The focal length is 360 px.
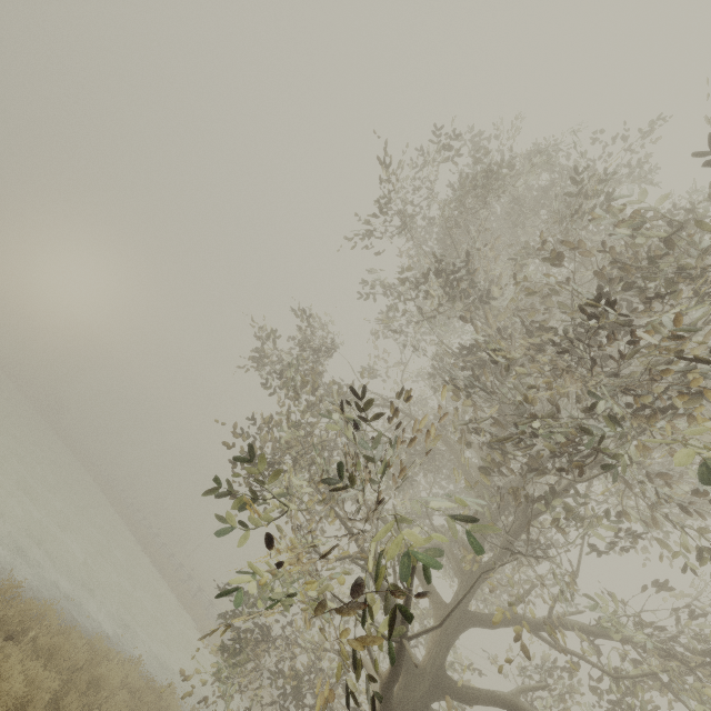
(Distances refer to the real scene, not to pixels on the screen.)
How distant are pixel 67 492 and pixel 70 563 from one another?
15.0 meters

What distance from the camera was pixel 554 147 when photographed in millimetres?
7965

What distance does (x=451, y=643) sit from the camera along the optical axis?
594 centimetres

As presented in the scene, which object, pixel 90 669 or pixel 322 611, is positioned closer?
pixel 322 611

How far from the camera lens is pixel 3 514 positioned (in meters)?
12.8

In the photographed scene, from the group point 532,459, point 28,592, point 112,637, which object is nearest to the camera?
point 532,459

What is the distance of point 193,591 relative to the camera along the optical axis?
31.6 m

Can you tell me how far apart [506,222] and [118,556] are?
29.3m

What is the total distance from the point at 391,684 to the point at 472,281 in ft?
19.6

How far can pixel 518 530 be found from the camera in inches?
244

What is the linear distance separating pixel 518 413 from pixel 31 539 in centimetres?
1770

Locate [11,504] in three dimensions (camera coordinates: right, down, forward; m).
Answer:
(-13.99, 6.08, 14.46)

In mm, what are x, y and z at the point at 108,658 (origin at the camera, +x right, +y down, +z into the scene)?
(-6356, 7784, 9141)

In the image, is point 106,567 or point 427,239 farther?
point 106,567

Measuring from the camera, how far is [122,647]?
459 inches

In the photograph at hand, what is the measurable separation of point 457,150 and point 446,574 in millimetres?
12619

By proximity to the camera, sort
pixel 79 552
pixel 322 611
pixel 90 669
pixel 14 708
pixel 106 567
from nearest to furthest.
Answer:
pixel 322 611 < pixel 14 708 < pixel 90 669 < pixel 79 552 < pixel 106 567

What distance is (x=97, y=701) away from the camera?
23.5 ft

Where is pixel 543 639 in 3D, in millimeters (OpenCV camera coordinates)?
(3209, 4837, 6059)

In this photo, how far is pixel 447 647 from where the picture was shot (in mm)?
5883

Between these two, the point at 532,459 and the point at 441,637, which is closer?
the point at 532,459
